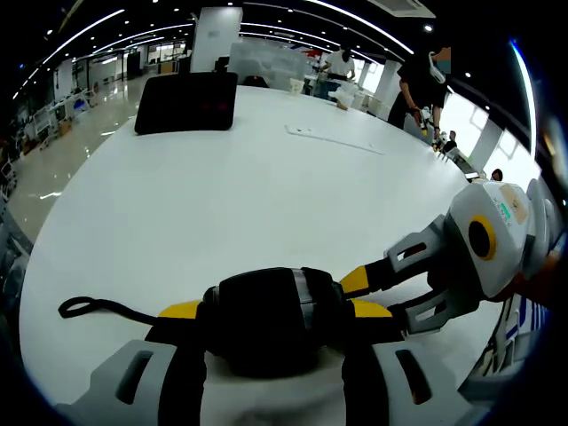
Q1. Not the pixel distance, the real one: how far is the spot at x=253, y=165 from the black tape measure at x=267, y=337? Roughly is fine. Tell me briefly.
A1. Straight line: 27 centimeters.

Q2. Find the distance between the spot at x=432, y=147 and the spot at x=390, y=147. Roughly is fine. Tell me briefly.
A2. roughly 108 centimeters

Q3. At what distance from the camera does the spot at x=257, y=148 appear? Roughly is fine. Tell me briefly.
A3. Maybe 34 centimeters.

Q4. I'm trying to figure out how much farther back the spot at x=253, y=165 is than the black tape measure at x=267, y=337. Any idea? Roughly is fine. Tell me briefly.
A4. The gap is 23 centimeters.

